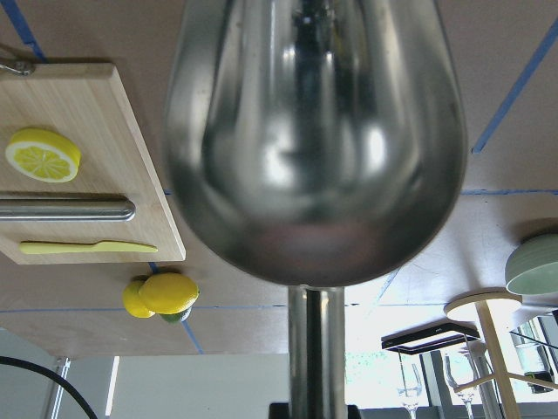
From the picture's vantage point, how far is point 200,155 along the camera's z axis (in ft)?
0.381

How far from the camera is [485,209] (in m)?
0.519

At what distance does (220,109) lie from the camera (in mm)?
112

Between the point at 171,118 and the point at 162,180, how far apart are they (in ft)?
1.097

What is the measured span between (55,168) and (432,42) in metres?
0.361

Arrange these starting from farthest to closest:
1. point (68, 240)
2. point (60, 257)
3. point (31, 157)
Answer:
point (60, 257) > point (68, 240) > point (31, 157)

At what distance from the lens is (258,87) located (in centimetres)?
10.7

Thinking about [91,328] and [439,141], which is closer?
[439,141]

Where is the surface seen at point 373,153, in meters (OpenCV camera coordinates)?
(0.024, -0.014, 0.105)

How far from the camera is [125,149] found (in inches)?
14.93

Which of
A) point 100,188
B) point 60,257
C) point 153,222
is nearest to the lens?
point 100,188

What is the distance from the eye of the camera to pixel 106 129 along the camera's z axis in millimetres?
356

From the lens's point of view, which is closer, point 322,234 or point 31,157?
point 322,234

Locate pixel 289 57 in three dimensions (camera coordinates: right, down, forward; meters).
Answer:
(0.002, -0.039, 0.105)

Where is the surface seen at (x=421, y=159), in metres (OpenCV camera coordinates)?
(0.038, -0.013, 0.110)

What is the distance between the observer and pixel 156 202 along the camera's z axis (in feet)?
1.494

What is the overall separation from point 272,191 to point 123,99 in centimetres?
27.7

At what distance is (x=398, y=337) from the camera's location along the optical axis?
1041mm

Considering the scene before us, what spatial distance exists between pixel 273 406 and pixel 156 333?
35.61 inches

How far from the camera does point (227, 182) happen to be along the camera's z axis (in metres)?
0.112

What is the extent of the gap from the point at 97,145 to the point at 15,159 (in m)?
0.071

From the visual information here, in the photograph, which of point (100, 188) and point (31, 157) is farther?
point (100, 188)

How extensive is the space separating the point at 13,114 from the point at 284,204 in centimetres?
33.1
